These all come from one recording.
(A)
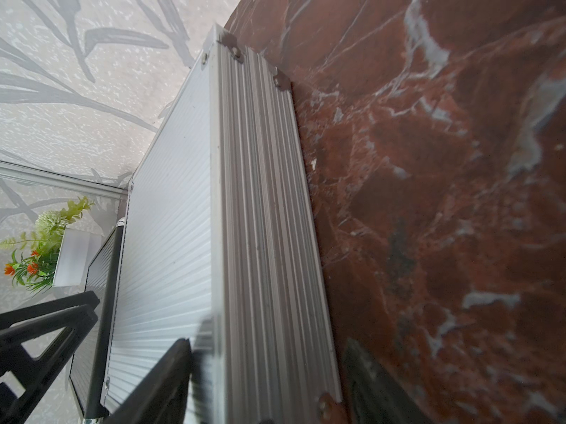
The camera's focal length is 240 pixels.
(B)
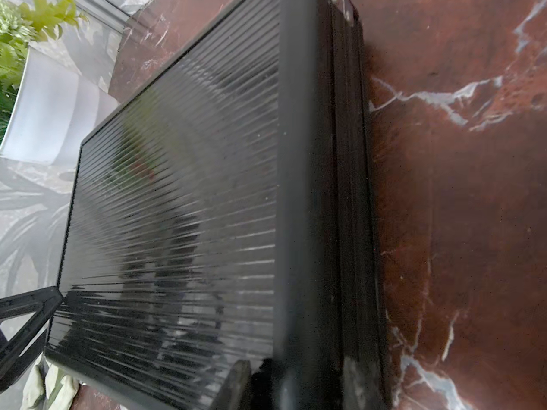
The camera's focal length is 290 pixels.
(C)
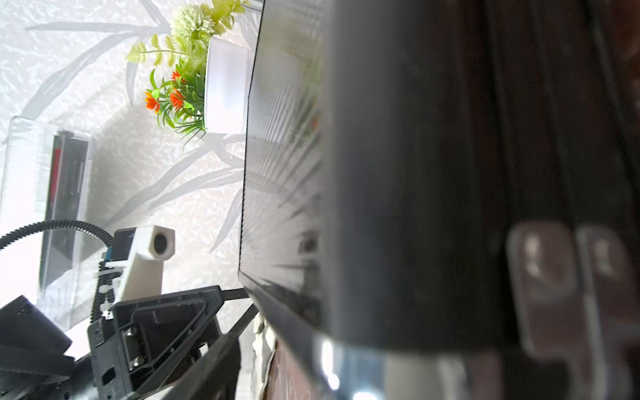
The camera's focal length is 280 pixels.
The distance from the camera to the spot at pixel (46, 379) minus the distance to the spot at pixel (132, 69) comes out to -30.7 centimeters.
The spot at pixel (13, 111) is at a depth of 51.6 centimeters.
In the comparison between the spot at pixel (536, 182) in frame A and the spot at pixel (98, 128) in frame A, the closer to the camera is the spot at pixel (536, 182) in frame A.
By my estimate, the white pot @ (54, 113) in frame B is 34.7 centimeters from the camera.
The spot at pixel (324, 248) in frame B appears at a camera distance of 10.0 centimeters.
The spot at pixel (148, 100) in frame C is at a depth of 42.5 centimeters.
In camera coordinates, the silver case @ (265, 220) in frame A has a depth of 11.1 centimeters.
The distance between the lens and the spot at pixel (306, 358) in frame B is 9.0 centimeters.
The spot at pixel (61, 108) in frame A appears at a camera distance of 45.3 centimeters.
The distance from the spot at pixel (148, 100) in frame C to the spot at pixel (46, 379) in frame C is 32.4 centimeters.
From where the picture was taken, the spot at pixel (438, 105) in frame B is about 13.7 centimeters away.
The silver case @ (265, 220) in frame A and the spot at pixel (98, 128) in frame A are 60.1 centimeters apart.
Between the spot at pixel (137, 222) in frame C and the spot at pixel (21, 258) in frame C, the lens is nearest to the spot at pixel (21, 258) in frame C.
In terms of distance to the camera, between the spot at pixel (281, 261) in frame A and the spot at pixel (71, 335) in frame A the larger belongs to the spot at pixel (71, 335) in frame A.
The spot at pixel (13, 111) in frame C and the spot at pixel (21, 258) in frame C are 24.9 centimeters apart.
